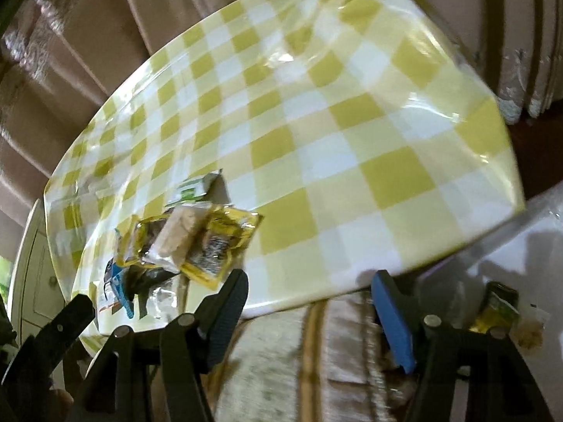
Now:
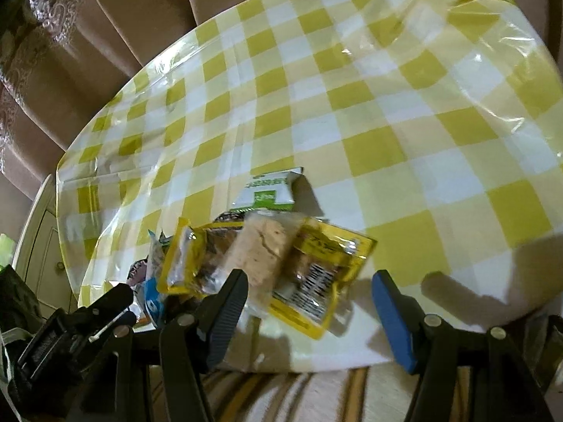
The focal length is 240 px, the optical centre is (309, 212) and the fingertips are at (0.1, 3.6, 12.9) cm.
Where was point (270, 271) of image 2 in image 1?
[182, 242]
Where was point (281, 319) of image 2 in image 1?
[191, 276]
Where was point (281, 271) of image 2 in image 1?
[193, 243]
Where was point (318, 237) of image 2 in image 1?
[220, 217]
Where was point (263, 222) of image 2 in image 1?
[182, 210]
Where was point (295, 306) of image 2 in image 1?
[201, 267]
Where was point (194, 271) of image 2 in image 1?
[139, 248]
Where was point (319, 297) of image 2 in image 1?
[217, 259]
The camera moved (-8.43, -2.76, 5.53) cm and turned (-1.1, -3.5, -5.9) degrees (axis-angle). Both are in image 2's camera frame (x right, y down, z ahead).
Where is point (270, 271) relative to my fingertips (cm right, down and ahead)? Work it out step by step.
Match in image 1: (182, 242)
Lens distortion: too large to triangulate
Depth by eye ~ 15.7 cm
Right of the camera ~ -2.7 cm
Down from the camera ~ 4.0 cm
Offset = (right, down, depth) - fingertips = (-2.7, 4.0, 15.7) - (0.1, 3.6, 12.9) = (-2.8, 0.4, 2.8) cm
Between the fingers? no
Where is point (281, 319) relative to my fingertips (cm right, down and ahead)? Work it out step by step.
Match in image 1: (191, 276)
Lens distortion: too large to triangulate
Depth by eye ~ 15.3 cm
Right of the camera ~ -2.0 cm
Down from the camera ~ 7.3 cm
Offset = (right, down, depth) - fingertips = (-2.0, 7.3, 15.3) - (0.1, 3.6, 12.9) = (-2.1, 3.7, 2.4) cm
Between the fingers? no
